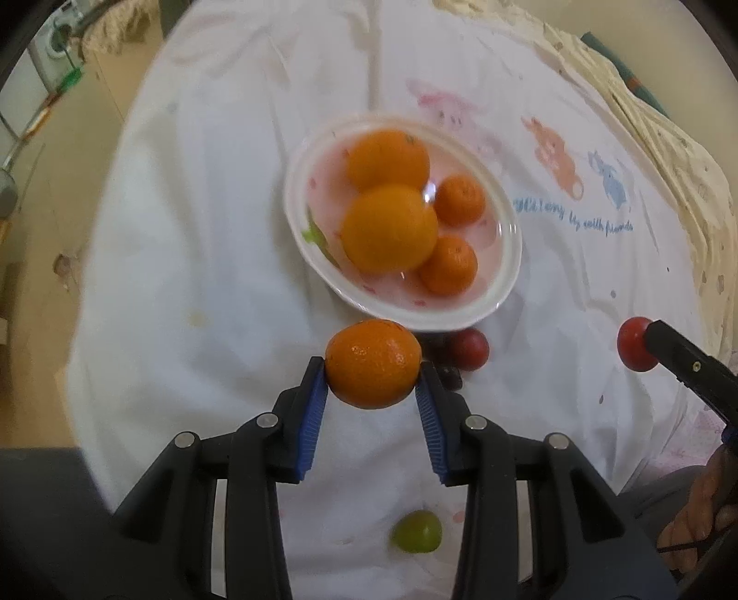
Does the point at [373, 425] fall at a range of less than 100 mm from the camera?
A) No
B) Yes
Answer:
A
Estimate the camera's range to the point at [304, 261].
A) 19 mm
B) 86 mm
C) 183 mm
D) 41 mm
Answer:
C
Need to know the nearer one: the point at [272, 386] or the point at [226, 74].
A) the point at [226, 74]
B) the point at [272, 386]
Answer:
B
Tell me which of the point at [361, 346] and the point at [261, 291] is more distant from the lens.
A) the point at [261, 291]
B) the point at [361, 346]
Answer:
A
